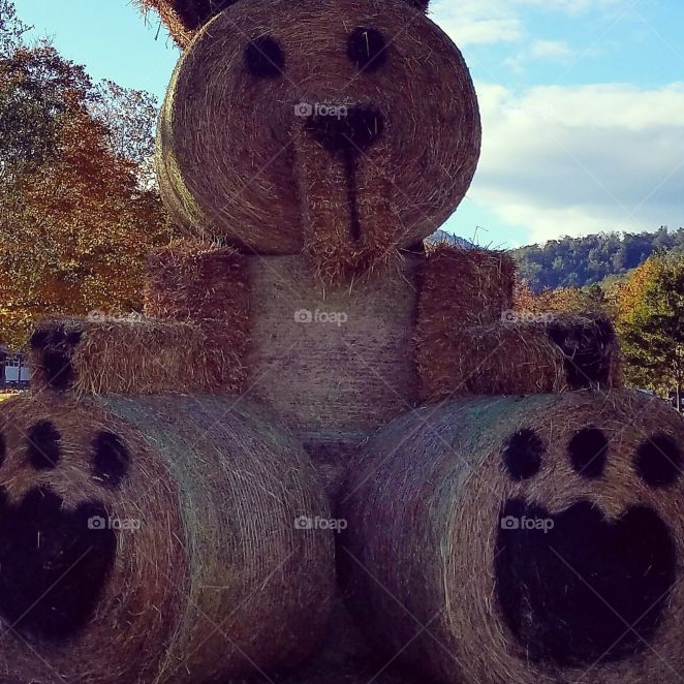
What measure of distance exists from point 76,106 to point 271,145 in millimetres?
14763

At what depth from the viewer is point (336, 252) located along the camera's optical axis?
676 centimetres

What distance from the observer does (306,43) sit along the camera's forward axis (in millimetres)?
7128

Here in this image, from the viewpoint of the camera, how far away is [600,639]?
5.74 metres

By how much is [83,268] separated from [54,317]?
48.9ft

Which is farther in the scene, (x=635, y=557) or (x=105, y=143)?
(x=105, y=143)

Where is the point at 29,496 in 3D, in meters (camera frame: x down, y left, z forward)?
(0.90, 1.83, 5.78)

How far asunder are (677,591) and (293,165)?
12.0ft

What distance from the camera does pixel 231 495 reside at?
5.76 m

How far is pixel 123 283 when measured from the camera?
20389 mm

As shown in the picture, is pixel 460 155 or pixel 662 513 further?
pixel 460 155

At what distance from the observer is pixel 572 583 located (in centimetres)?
573

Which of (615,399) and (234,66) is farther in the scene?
(234,66)

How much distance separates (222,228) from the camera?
7.15 metres

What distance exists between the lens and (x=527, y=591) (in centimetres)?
566

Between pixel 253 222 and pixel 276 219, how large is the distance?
17cm

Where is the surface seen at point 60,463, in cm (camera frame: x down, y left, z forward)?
(69, 161, 566)

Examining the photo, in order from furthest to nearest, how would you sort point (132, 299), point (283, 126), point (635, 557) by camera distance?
point (132, 299), point (283, 126), point (635, 557)

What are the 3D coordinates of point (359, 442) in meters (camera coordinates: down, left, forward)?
(0.71, -0.12, 7.07)

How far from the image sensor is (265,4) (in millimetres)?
7176

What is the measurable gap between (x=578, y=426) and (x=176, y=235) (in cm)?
453

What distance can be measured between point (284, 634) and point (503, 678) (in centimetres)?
134

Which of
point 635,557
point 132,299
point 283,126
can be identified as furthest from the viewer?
point 132,299
